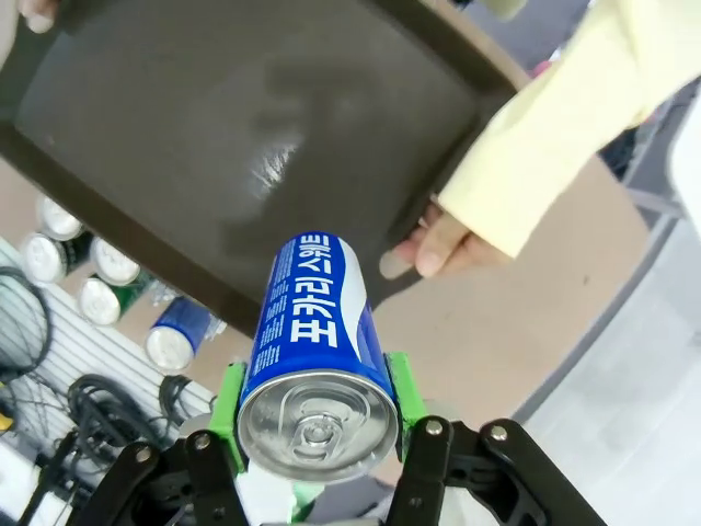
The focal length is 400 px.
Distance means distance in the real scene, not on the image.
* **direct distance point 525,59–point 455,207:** 131.6 centimetres.
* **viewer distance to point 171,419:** 68.0 centimetres.
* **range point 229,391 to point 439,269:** 20.3 centimetres.
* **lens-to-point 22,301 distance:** 58.2 centimetres.
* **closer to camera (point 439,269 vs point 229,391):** Point 229,391.
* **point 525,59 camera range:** 119.7 centimetres.
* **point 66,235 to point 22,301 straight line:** 49.2 centimetres.
